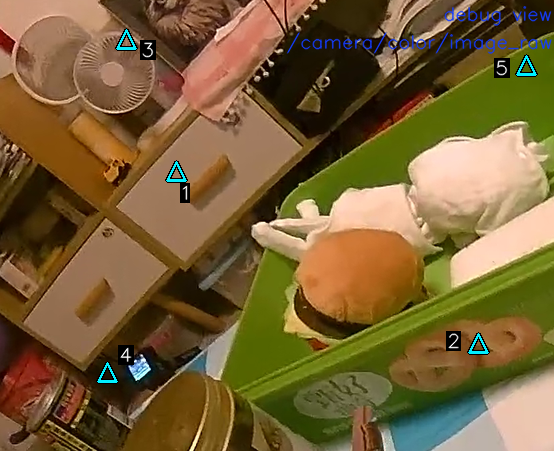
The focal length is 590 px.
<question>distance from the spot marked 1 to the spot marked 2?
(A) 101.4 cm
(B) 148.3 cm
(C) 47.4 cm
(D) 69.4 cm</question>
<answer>A</answer>
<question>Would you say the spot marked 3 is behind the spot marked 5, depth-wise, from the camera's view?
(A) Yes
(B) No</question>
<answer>A</answer>
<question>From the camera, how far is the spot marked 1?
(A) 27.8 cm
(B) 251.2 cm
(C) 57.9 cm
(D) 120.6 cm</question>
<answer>D</answer>
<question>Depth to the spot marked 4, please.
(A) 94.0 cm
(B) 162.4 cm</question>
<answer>B</answer>
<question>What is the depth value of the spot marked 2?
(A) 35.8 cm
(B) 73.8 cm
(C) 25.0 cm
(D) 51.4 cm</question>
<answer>C</answer>
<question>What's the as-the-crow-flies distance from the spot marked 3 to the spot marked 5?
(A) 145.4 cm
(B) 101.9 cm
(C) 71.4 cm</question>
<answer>B</answer>
